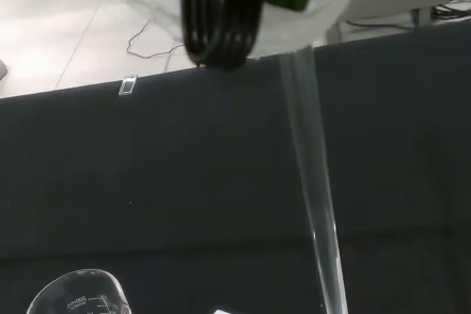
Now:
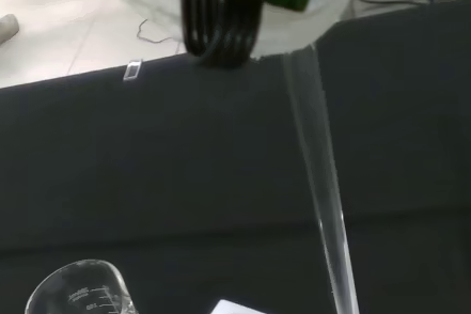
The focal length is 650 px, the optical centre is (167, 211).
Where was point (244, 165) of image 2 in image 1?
[236, 180]
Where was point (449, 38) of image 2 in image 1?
[434, 64]
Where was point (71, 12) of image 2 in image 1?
[61, 25]
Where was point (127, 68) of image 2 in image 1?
[122, 84]
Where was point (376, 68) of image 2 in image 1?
[364, 91]
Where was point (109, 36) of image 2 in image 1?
[99, 50]
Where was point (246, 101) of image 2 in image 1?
[238, 119]
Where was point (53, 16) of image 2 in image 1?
[44, 29]
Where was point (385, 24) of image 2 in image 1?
[373, 48]
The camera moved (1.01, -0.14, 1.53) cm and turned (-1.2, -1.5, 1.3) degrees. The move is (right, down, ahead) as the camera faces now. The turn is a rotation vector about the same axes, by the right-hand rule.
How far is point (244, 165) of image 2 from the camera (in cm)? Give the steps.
In image 1: (236, 180)
Lens distortion: small
Without the rotation = (236, 180) rotated by (1.2, 1.5, -1.3) degrees = (252, 164)
Parallax in x = 252 − 244 = 8 px, too small to triangulate
Estimated depth ≈ 63.7 cm
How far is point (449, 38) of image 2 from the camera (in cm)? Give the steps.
In image 1: (434, 64)
Lens distortion: small
Without the rotation = (434, 64) rotated by (1.2, 1.5, -1.3) degrees = (452, 42)
Parallax in y = 42 − 38 = 4 px, too small to triangulate
Estimated depth ≈ 69.6 cm
